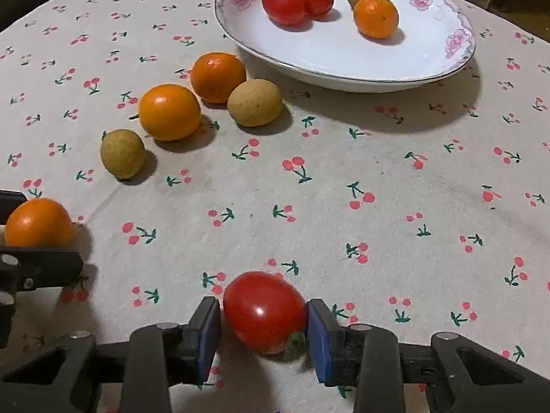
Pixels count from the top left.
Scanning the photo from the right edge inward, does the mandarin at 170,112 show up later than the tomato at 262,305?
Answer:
yes
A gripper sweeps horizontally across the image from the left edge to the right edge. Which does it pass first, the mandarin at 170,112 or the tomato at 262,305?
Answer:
the mandarin
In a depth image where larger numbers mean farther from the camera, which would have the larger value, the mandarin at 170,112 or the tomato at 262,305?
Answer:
the mandarin
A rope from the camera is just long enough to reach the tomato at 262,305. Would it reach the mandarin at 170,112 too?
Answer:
no
